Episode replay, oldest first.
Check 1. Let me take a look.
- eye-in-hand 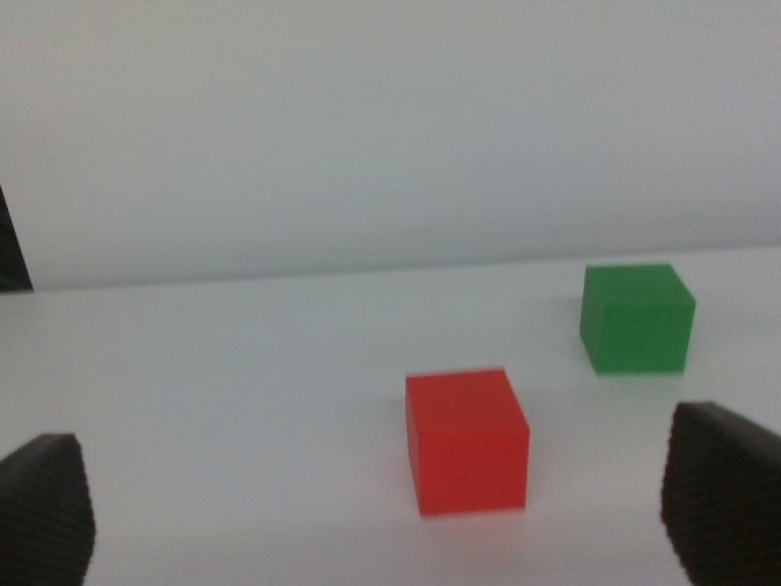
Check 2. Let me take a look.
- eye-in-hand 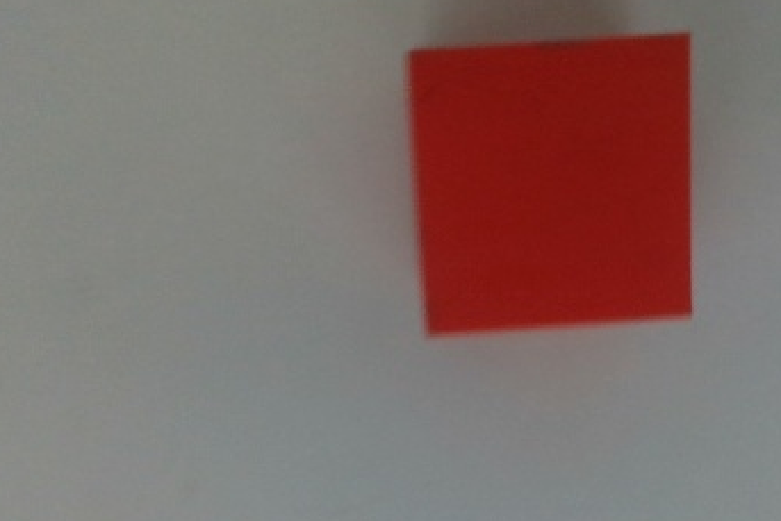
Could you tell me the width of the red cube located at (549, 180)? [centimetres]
4.9
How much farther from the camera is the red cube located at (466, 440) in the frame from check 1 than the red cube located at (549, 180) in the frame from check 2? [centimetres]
15.3
